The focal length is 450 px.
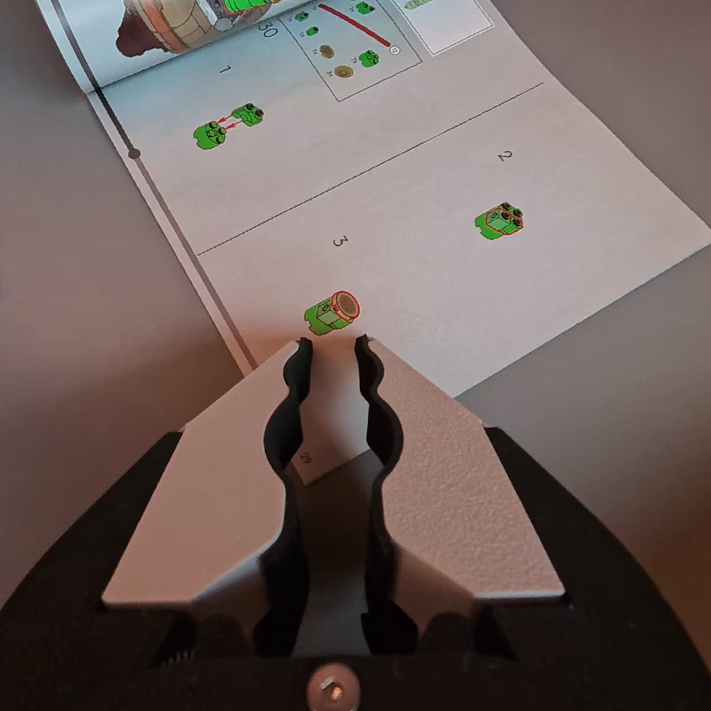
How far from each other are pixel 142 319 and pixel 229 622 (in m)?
0.13

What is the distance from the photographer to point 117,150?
186 mm

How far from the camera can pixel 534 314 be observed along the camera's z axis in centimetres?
16.2

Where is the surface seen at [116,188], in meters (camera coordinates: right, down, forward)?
(-0.096, -0.065, 0.180)

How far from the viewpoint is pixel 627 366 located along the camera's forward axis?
6.14 inches

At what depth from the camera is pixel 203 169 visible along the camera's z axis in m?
0.18

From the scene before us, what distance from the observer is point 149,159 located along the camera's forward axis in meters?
0.18

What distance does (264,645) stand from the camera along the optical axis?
0.12 metres

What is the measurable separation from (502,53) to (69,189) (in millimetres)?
191

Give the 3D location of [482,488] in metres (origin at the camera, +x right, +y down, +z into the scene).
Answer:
(0.023, 0.025, 0.080)

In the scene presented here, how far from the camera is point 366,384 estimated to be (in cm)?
13.0

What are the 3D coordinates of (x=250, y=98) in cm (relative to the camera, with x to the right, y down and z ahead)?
(-4.5, -10.7, 19.5)

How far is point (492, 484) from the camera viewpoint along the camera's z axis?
8.1 centimetres

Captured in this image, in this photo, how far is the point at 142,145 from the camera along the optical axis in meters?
0.19
